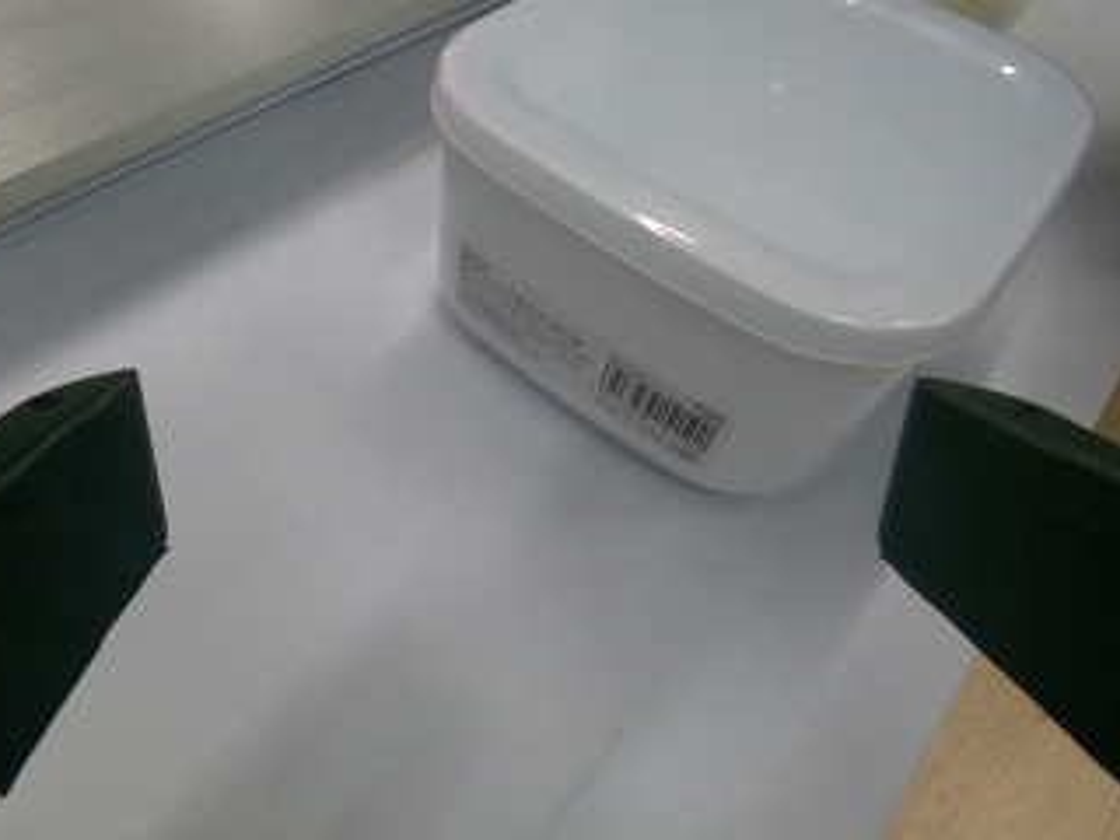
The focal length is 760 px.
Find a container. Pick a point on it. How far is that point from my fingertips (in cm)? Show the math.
Where the fingertips would meet: at (537, 433), depth ~ 11.2 cm
Container: at (757, 229), depth ~ 13.1 cm
Ahead = object depth - fingertip depth = 13.1 - 11.2 = 1.9 cm
Right of the fingertips ~ 4.0 cm
Down from the fingertips ~ -3.5 cm
Total distance = sqrt(ahead**2 + right**2 + down**2) = sqrt(1.9**2 + 4.0**2 + (-3.5)**2) = 5.6 cm
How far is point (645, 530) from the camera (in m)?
0.17
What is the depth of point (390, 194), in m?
0.23
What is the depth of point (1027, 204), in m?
0.14
